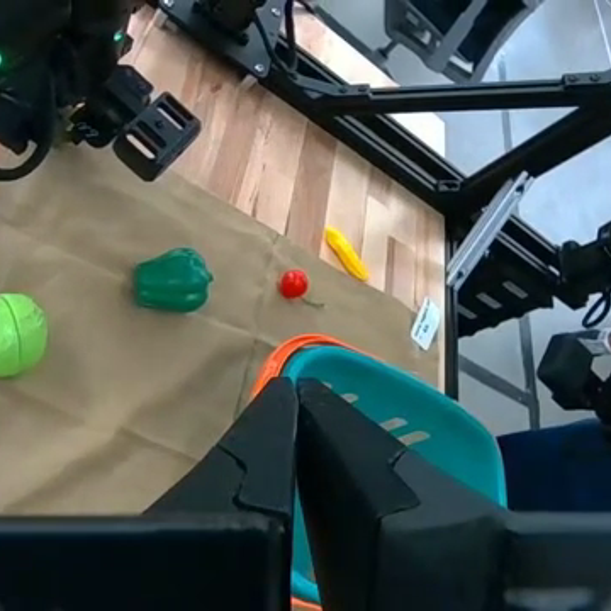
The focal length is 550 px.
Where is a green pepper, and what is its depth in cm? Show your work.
Pixel: (172, 279)
Endpoints: (134, 280), (213, 280)
Span in the image = 213 - 134 = 79 px
True span ~ 5.6 cm
Distance from the camera = focal length * true span / span in the image = 550 * 5.6 / 79 = 39.0 cm
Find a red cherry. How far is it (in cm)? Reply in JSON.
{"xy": [292, 280], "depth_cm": 48.7}
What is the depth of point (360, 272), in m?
0.561
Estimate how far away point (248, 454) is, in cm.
7.2
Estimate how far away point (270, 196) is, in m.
0.537
